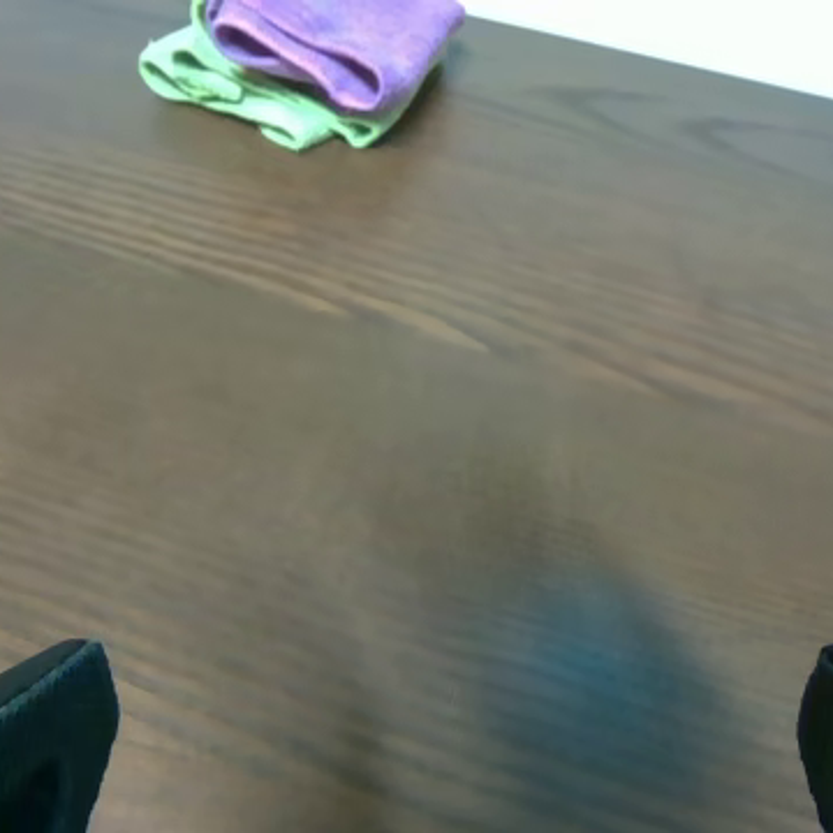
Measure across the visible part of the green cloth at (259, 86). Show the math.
Actual size ≈ 12.5 cm
Opposite edges: (163, 39), (373, 141)
Apparent size = √((373 - 163)² + (141 - 39)²) = 233 px
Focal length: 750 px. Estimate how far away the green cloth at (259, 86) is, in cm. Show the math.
Depth = focal length × actual size / apparent size = 750 × 12.5 / 233 = 40.2 cm
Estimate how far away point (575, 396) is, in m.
0.305
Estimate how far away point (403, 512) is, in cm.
25.8
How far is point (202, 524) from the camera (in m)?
0.245
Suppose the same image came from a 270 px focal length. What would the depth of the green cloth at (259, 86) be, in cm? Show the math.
Depth = focal length × actual size / apparent size = 270 × 12.5 / 233 = 14.5 cm
